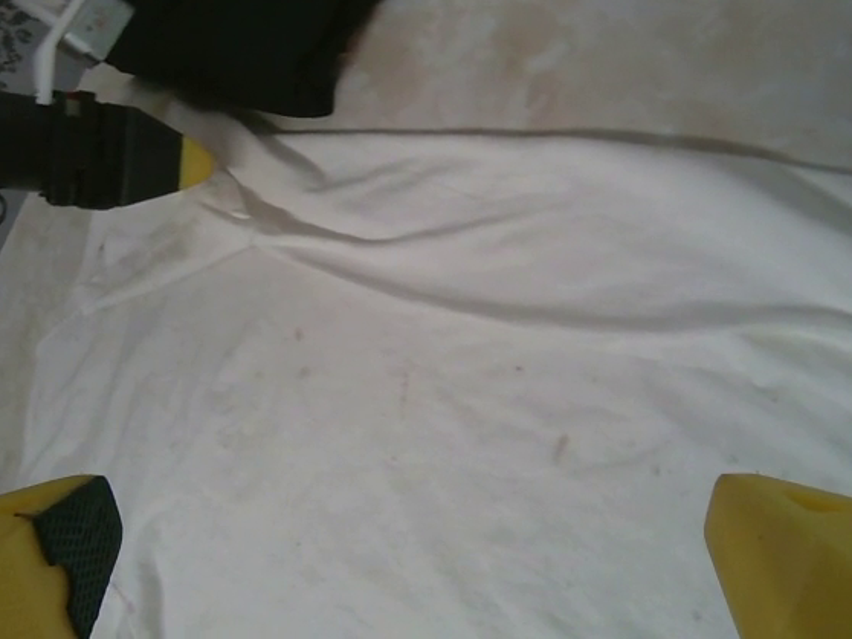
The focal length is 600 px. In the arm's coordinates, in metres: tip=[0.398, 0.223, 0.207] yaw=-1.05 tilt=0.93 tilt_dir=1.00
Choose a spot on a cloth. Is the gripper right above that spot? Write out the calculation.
Cloth: pixel (394, 385)
Going straight down, the gripper lands at: (652, 495)
Error right in the picture ≈ -0.125 m
Error up in the picture ≈ 0.057 m
Picture right, in the arm's axes = (cos(yaw), sin(yaw)) = (cos(-1.05), sin(-1.05)) = (0.498, -0.867)
Picture up, in the arm's axes = (-sin(yaw), cos(yaw)) = (0.867, 0.498)
Move = error right × picture right + error up × picture up = -0.125 × (0.498, -0.867) + 0.057 × (0.867, 0.498) = (-0.013, 0.137) m
New position = tip + move = (0.398, 0.223) + (-0.013, 0.137) = (0.385, 0.360) m
Distance to move = √((-0.013)² + 0.137²) = 0.138 m
Lined up (within 0.02 m)? 0.138 ≥ 0.02, so no
